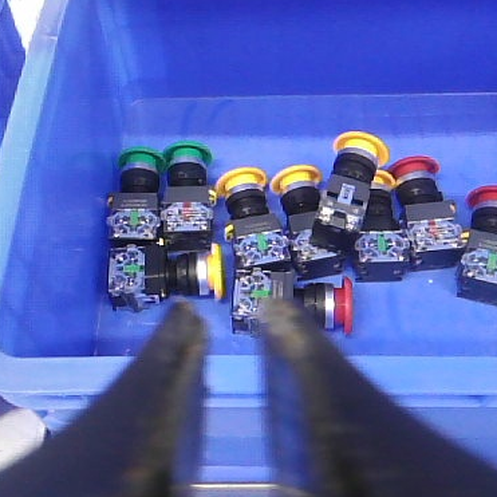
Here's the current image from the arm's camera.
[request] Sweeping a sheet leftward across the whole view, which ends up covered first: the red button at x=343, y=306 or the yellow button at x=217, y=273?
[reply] The red button.
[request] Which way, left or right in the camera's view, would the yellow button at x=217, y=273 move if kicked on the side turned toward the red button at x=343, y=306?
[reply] Left.
